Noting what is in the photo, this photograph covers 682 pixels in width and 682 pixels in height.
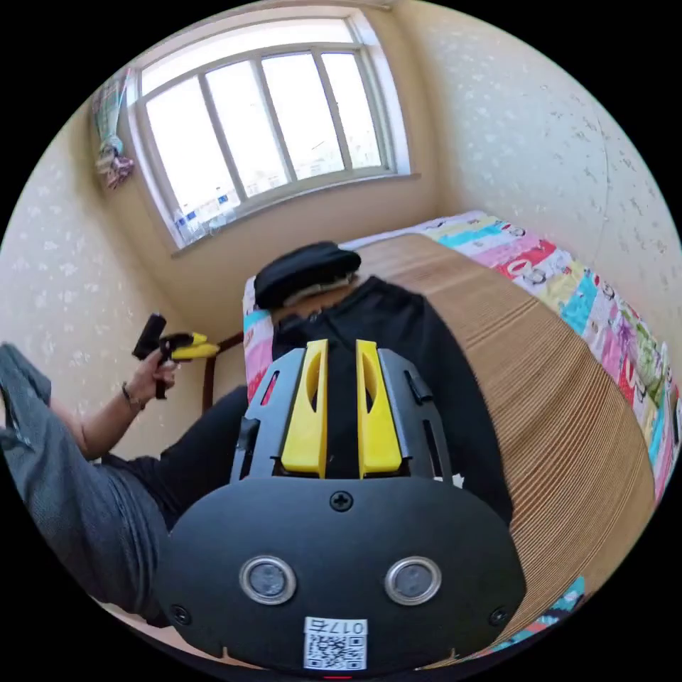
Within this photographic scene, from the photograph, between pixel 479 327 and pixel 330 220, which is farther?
pixel 330 220

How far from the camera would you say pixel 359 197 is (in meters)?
1.417

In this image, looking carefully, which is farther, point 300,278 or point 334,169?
point 334,169

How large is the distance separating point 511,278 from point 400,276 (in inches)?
21.23

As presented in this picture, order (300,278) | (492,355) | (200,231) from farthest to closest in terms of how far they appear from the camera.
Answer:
(200,231) → (300,278) → (492,355)

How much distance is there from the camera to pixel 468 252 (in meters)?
0.877

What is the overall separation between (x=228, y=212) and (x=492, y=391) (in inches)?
76.40

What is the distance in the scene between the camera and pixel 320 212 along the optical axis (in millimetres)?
1425

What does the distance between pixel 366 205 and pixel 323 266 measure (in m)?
1.173

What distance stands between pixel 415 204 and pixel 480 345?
5.665 feet

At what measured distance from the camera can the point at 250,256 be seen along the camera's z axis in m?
1.458

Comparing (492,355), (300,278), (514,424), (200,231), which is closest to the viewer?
(514,424)

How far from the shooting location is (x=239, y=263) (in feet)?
4.797

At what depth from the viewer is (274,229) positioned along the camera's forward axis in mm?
1400

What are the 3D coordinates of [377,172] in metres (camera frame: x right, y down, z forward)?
(0.336, -1.614, 1.405)

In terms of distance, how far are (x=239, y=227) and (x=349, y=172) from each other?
3.461 ft

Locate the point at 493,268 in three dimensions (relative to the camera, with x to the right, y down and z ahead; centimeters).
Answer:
(73.4, -38.6, 75.3)

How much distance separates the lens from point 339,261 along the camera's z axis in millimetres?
784

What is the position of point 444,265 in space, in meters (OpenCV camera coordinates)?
(0.490, -0.394, 0.829)

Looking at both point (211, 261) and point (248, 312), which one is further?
point (211, 261)

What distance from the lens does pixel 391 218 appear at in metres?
1.582

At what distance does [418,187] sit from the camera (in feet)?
4.761

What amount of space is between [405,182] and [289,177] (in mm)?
1029
